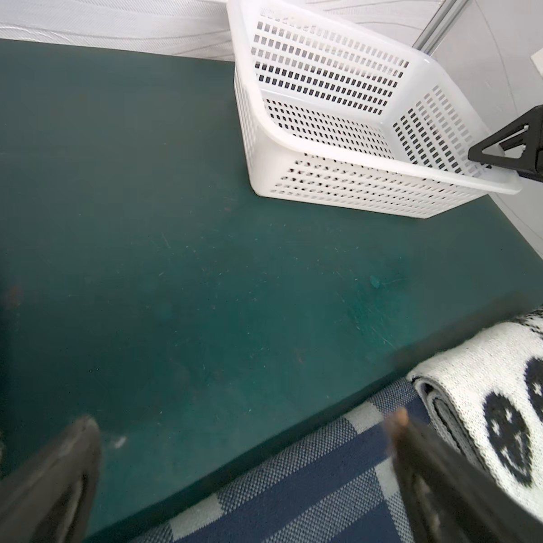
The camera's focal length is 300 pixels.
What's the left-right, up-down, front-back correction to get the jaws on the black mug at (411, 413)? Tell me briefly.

I don't see the black mug anywhere in the frame.

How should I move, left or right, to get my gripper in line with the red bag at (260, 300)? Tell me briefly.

I don't see the red bag anywhere in the frame.

